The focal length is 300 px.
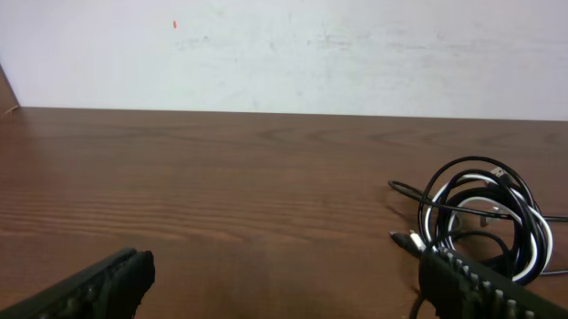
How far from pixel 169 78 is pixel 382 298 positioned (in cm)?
52.7

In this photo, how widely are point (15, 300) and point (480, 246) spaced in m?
0.451

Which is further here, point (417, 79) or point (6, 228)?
point (417, 79)

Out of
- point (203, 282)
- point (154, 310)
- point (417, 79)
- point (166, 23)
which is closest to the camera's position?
point (154, 310)

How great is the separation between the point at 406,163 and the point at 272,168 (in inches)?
8.18

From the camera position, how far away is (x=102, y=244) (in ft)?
1.021

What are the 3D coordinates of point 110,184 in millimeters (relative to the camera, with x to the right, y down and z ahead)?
(-233, 34, 399)

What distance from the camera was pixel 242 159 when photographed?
459 millimetres

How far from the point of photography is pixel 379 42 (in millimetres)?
540

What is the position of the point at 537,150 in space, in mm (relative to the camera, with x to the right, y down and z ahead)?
(437, -15, 498)

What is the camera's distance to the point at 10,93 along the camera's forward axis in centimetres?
59.9

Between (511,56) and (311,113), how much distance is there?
39.1cm

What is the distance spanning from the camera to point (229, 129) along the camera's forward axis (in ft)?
1.786

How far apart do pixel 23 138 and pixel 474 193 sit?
0.669 m

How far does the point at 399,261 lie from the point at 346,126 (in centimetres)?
31.5

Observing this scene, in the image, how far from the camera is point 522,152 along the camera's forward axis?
1.612 ft

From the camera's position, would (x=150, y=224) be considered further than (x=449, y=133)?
No

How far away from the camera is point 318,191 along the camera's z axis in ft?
1.287

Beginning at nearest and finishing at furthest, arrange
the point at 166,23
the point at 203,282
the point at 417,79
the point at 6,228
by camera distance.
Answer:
the point at 203,282
the point at 6,228
the point at 166,23
the point at 417,79

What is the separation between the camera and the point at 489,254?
0.306 metres

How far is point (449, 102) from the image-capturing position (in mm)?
597

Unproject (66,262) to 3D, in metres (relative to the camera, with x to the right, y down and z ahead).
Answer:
(-0.215, 0.101, 0.291)

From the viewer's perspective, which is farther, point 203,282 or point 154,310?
point 203,282
